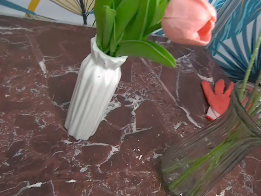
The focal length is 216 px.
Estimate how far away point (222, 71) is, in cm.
81.0
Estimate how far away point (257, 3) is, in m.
0.760
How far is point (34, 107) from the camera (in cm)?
40.3
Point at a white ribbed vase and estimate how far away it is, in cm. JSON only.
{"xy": [91, 101], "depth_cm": 32.2}
